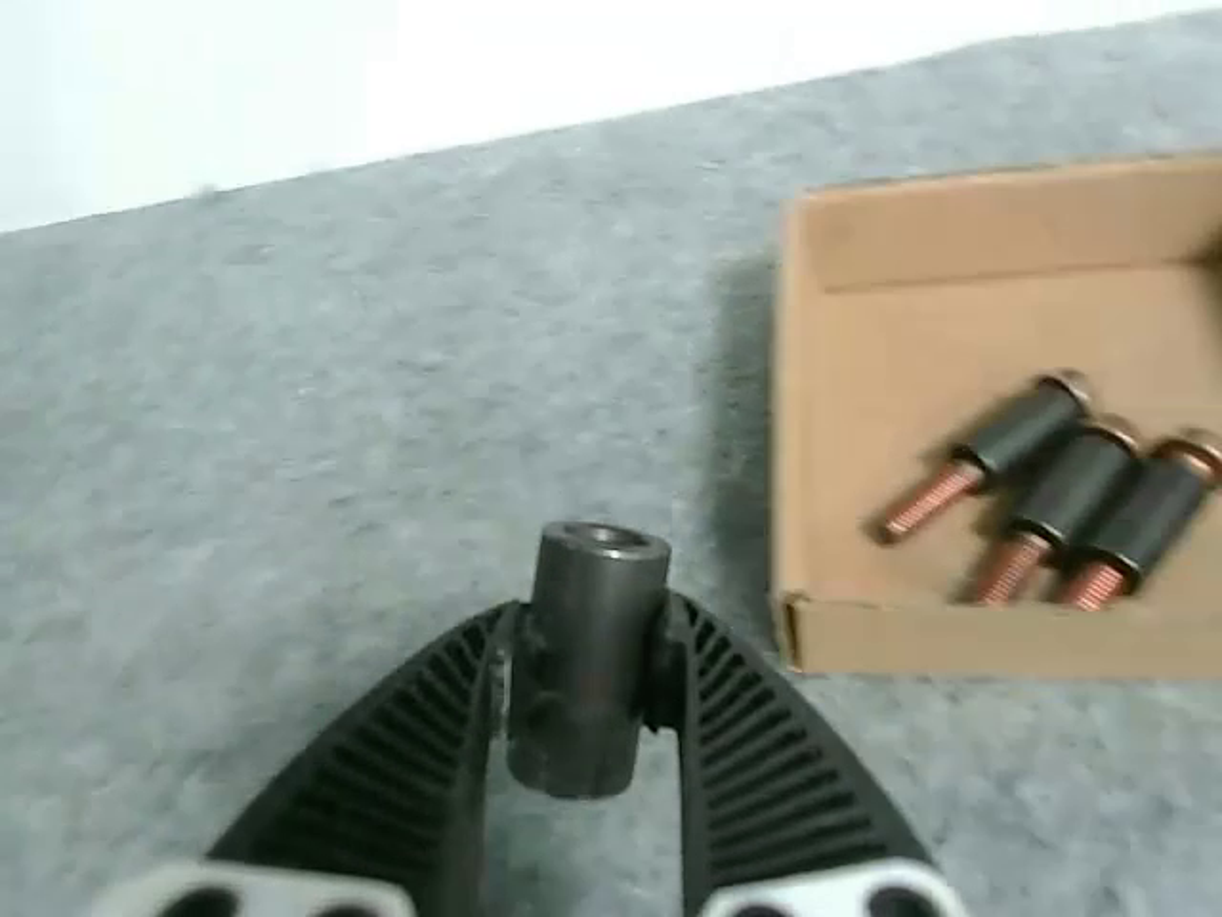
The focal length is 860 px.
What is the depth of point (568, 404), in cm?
30.3
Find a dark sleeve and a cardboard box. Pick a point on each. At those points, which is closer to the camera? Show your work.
Dark sleeve: at (589, 667), depth ≈ 11.8 cm
Cardboard box: at (898, 363), depth ≈ 28.2 cm
Comparison: 11.8 < 28.2
Answer: dark sleeve
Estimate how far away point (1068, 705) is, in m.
0.205
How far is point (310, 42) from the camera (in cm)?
40.1
